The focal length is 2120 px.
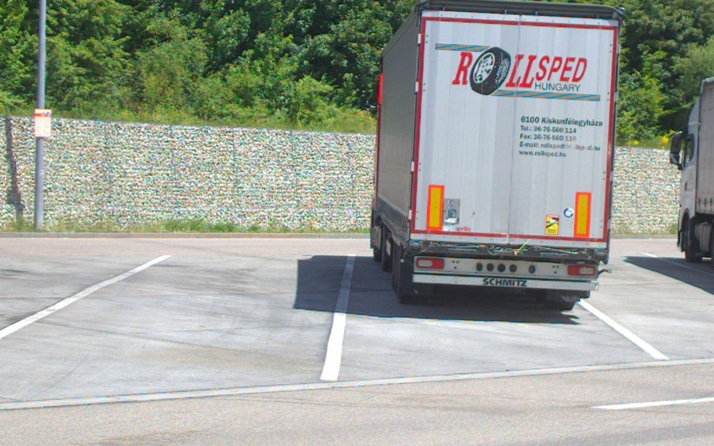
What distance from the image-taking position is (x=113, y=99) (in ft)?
173

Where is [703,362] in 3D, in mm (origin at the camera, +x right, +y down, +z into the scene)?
(3639, 1456, 22258)

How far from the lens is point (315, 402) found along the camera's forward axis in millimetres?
16785

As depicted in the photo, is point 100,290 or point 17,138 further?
point 17,138

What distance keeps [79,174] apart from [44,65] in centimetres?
382

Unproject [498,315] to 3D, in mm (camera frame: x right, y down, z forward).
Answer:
(1839, 1200, 27611)

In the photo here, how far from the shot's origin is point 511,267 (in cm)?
2691

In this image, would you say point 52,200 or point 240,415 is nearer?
point 240,415

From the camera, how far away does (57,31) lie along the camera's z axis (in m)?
52.5

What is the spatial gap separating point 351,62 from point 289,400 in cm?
4335

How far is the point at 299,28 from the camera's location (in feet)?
193

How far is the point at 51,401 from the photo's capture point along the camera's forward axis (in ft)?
55.2

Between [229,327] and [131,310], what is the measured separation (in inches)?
96.0

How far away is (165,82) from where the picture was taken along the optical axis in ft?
177

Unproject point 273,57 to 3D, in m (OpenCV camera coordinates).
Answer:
(-2.25, -4.44, 57.49)

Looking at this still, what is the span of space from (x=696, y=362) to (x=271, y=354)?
14.8 feet

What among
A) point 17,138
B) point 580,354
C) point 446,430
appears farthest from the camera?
point 17,138

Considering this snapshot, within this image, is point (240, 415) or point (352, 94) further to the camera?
point (352, 94)

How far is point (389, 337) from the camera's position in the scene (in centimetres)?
2370

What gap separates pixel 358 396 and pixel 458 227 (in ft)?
31.1

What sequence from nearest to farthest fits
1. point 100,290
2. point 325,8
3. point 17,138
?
point 100,290
point 17,138
point 325,8

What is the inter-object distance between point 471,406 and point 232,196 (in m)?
36.3

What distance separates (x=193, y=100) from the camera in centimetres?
5430
